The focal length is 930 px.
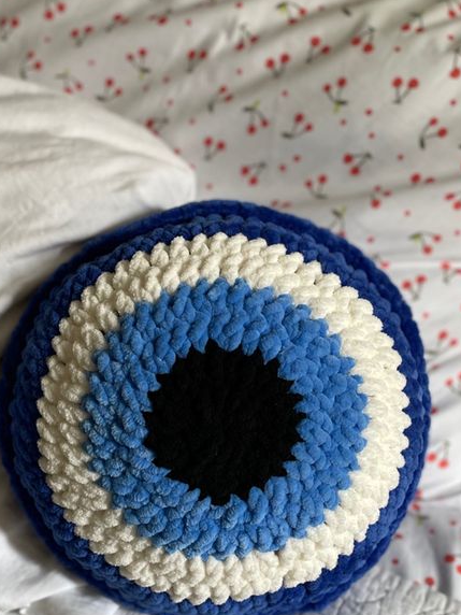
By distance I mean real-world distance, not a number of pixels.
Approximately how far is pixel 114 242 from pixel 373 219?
28cm

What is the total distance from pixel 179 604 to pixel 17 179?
1.19 feet

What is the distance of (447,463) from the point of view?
36.8 inches

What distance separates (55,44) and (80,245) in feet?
1.01

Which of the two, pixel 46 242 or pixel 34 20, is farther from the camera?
pixel 34 20

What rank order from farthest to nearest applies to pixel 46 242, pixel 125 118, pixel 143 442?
pixel 125 118 > pixel 46 242 > pixel 143 442

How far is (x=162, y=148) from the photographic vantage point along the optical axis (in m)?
0.89

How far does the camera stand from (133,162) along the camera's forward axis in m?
0.80

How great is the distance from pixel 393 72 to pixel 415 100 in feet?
0.11

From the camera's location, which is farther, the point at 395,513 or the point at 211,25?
the point at 211,25

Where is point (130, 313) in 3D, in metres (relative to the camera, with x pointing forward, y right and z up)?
(0.66, -0.07, 0.00)

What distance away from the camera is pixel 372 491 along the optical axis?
26.3 inches

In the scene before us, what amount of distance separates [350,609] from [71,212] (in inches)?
16.1

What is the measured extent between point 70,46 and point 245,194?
0.80ft

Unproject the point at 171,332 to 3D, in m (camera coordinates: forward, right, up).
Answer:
(0.65, -0.04, -0.02)

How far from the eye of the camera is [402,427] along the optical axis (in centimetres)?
69

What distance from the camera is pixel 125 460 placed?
64 centimetres

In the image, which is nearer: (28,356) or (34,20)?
(28,356)

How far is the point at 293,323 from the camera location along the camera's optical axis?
0.65 metres

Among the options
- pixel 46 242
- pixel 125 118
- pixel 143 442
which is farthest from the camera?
pixel 125 118

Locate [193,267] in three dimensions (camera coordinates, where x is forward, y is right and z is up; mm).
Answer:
(670, -26, 29)

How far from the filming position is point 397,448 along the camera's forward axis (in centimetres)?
68

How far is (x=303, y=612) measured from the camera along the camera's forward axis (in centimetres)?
77
